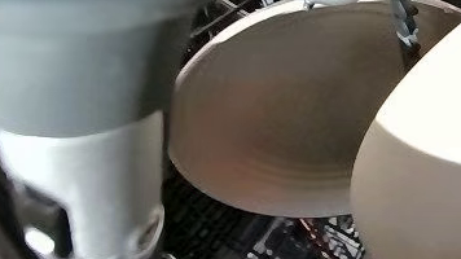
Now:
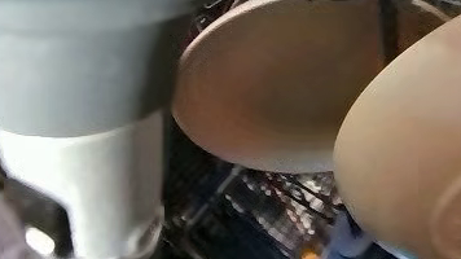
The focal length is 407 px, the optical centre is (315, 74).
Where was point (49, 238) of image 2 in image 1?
on the gripper
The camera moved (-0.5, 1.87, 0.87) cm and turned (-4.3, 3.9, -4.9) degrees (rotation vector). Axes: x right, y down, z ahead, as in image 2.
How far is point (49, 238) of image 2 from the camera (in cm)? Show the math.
In image 1: it moves with the camera, so can't triangulate
Estimated depth ≈ 7.4 cm
